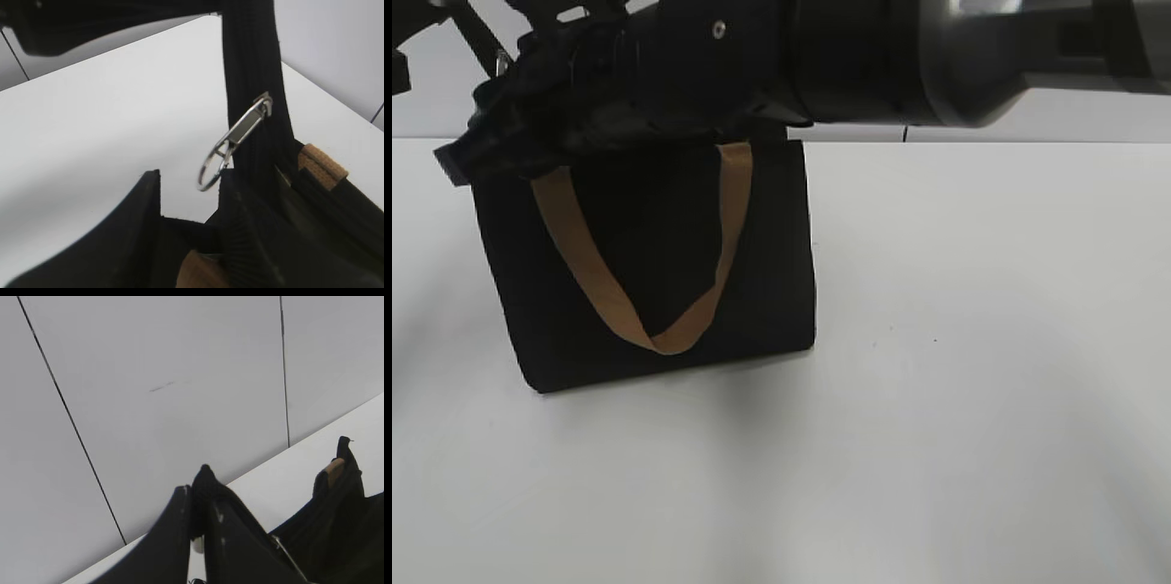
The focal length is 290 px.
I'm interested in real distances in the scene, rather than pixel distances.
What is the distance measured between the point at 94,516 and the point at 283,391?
1.456ft

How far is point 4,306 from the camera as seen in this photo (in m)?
0.341

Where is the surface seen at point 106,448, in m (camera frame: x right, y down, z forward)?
(-0.140, 0.026, 0.467)

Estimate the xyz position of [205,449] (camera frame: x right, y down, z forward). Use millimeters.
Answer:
(21, 35, 574)

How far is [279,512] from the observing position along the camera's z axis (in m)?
0.512

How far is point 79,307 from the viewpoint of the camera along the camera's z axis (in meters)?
0.381

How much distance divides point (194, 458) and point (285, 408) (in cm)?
24.2

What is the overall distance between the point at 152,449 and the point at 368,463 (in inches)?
16.82

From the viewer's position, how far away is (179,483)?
0.569 m

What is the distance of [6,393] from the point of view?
373mm

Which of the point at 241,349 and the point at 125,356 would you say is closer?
the point at 125,356

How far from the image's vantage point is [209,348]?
501mm

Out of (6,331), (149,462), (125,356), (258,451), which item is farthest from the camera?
(258,451)

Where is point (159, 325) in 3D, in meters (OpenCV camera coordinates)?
(-0.052, -0.159, 0.443)

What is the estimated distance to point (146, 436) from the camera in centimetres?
49.8

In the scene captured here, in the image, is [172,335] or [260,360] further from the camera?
[260,360]

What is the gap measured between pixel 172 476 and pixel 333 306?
481 mm

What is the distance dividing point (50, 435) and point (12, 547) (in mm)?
184

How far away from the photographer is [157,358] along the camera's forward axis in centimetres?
46.0

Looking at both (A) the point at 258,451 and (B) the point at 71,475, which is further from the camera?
(A) the point at 258,451

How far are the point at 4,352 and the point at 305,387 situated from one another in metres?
0.565

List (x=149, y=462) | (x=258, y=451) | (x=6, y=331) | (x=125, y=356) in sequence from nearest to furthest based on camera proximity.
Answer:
(x=6, y=331) → (x=125, y=356) → (x=149, y=462) → (x=258, y=451)

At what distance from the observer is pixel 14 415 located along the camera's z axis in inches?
15.20
